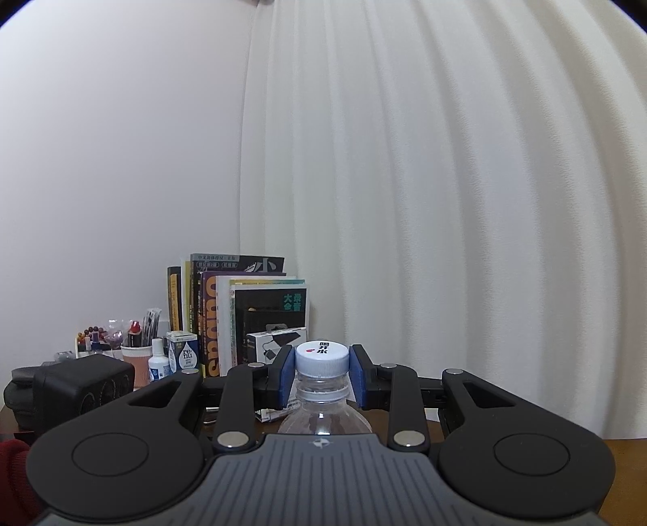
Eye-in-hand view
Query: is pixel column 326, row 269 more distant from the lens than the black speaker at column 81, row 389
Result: Yes.
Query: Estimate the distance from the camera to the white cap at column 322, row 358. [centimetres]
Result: 13.3
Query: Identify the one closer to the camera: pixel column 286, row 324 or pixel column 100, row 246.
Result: pixel column 286, row 324
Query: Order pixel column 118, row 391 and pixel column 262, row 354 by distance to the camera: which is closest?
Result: pixel column 118, row 391
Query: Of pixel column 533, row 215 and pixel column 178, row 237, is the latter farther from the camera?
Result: Yes.
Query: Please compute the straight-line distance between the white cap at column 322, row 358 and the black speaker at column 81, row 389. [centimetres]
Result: 12.1
